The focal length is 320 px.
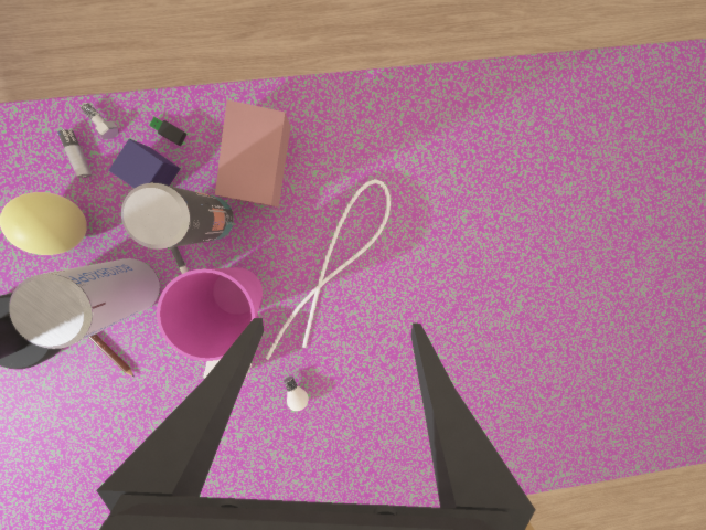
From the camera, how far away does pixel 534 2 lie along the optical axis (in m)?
1.22

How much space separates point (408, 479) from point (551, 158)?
1.568ft

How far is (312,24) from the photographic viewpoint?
117.3 centimetres

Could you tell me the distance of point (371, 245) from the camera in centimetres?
40.8

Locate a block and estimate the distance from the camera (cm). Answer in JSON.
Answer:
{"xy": [253, 154], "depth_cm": 33.3}

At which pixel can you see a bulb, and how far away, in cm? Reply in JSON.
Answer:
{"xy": [295, 394], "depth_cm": 40.2}

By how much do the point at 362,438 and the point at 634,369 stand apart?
404 millimetres

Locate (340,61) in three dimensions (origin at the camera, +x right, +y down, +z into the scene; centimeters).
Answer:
(-4.7, -76.1, 119.7)

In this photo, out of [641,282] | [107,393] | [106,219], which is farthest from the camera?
[641,282]

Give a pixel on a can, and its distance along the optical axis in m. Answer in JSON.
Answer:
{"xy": [174, 216], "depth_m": 0.257}

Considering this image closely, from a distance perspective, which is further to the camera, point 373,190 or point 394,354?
point 394,354

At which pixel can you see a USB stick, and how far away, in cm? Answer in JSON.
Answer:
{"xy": [168, 130], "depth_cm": 36.2}

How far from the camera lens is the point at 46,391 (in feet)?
1.31

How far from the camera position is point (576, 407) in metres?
0.46

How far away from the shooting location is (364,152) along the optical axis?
0.39 meters

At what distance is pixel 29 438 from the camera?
15.98 inches

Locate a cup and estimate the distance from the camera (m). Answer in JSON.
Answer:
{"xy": [207, 310], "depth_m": 0.374}

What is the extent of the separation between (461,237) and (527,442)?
0.32m

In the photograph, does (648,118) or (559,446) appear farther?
(559,446)

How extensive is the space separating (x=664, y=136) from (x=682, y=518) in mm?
2241

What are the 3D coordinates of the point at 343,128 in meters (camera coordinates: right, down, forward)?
(-0.011, -0.164, 0.386)

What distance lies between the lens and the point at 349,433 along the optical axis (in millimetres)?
440
